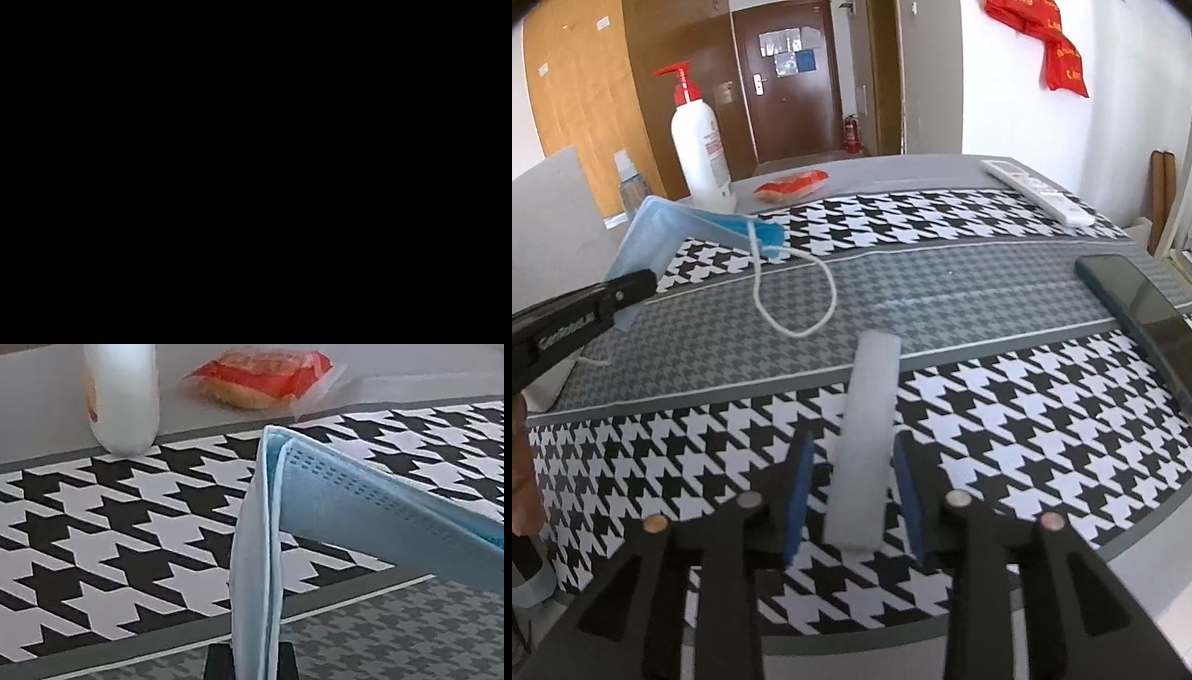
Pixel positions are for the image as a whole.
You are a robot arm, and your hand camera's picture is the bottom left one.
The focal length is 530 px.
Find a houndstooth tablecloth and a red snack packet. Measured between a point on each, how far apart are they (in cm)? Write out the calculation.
Houndstooth tablecloth: at (90, 543), depth: about 21.4 cm
Red snack packet: at (258, 375), depth: about 29.8 cm
Difference in the image plane: about 11.7 cm
Depth difference = 29.8 - 21.4 = 8.4 cm
Total distance = sqrt(difference in the image plane^2 + depth difference^2) = sqrt(11.7^2 + 8.4^2) = 14.4 cm
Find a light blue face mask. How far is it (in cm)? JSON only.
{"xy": [382, 517], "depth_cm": 12.7}
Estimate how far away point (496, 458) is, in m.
0.290
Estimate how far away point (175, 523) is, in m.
0.228
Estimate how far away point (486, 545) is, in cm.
12.5
